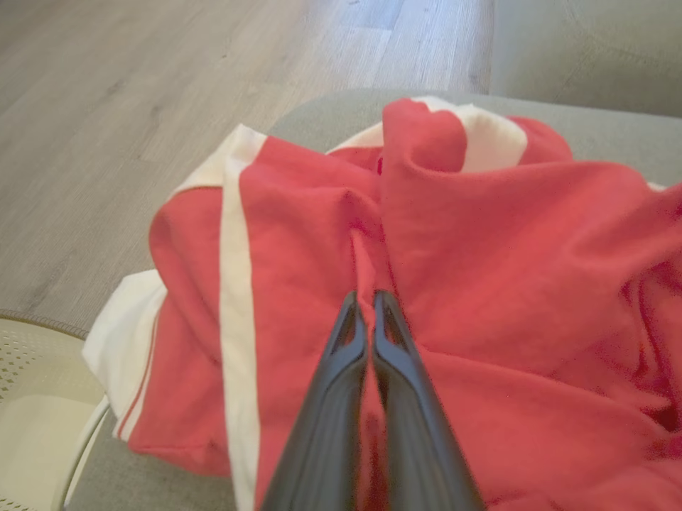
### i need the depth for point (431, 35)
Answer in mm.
949 mm.

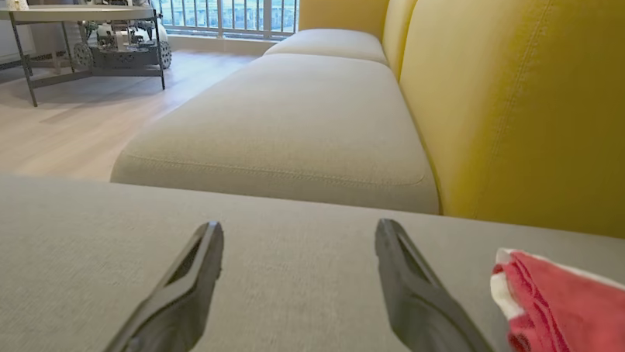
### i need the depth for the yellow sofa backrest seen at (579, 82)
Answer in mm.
472 mm.

